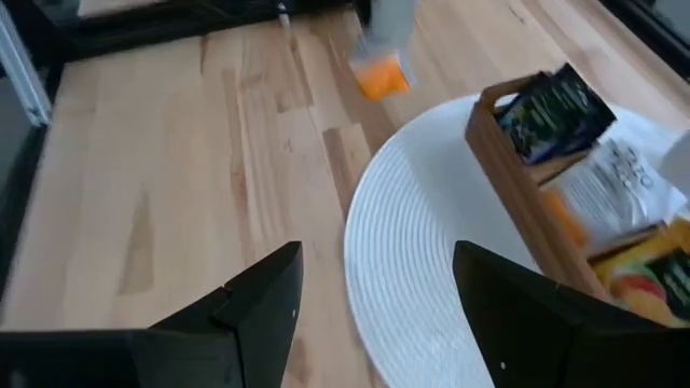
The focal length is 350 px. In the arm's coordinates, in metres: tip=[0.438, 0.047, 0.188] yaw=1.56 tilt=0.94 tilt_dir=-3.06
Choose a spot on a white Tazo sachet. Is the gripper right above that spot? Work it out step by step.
White Tazo sachet: pixel (609, 195)
Going straight down, the gripper lands at: (397, 353)
Gap right in the image ≈ 0.172 m
Gap up in the image ≈ 0.102 m
Image right, in the arm's axes = (cos(yaw), sin(yaw)) = (cos(1.56), sin(1.56)) = (0.011, 1.000)
Image up, in the arm's axes = (-sin(yaw), cos(yaw)) = (-1.000, 0.011)
Move = gap right * image right + gap up * image up = 0.172 * (0.011, 1.000) + 0.102 * (-1.000, 0.011) = (-0.100, 0.173) m
Goal = tip + move = (0.438, 0.047) + (-0.100, 0.173) = (0.338, 0.220) m
Length of the move = sqrt((-0.100)^2 + 0.173^2) = 0.200 m
Lined up (within 0.02 m)? 0.200 >= 0.02, so no
